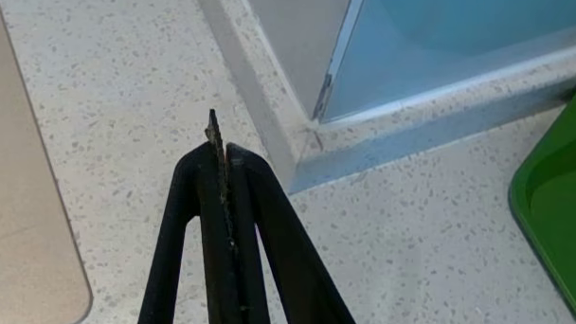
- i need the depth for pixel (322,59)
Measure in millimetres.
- Pixel (322,59) sits about 295 mm away.
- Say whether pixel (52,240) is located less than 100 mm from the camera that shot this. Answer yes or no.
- No
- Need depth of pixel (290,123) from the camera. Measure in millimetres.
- Estimated at 338 mm.
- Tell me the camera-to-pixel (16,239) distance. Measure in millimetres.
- Roughly 324 mm.
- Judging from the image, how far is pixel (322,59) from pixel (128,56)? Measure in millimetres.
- 160 mm or so.
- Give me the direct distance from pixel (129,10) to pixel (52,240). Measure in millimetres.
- Roughly 174 mm.
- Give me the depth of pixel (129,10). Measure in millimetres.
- It's roughly 414 mm from the lens.
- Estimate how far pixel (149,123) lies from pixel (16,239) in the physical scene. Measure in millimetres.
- Around 108 mm.
